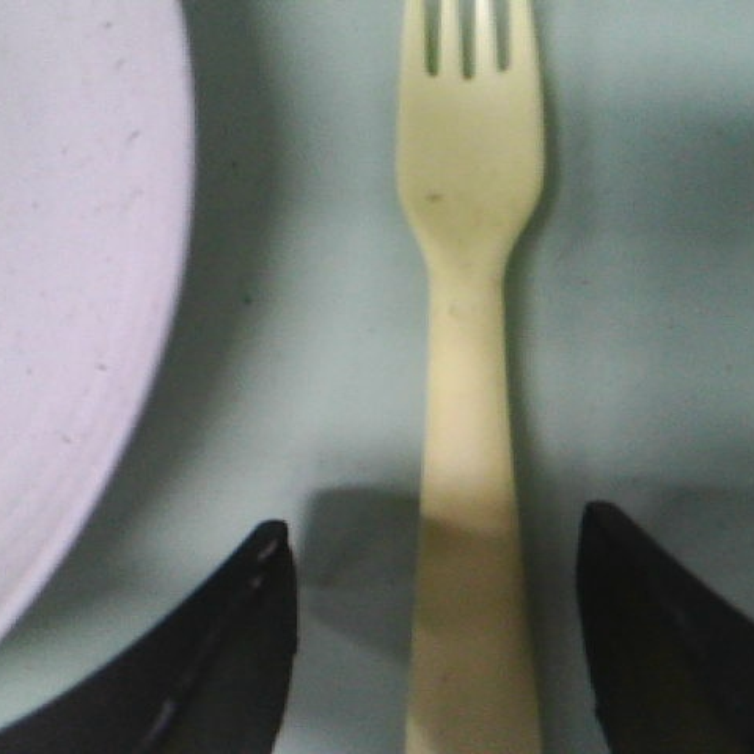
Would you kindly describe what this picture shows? A pale yellow fork lies on a greenish surface beside a whitish, round-edged plate, with two dark gripper fingers at the bottom of the view.
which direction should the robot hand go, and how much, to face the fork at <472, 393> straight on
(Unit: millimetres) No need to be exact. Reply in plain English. It needs 4 mm to the right and 21 mm up.
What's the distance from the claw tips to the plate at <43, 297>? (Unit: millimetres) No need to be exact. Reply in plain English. Around 85 mm to the plate at <43, 297>.
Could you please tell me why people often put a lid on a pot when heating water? A lid keeps the heat in, so the water boils sooner.
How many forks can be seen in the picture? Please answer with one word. One
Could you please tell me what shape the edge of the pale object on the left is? Curved, like a circle's edge
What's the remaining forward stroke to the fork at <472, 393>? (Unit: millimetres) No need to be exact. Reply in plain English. I'd say 18 mm.
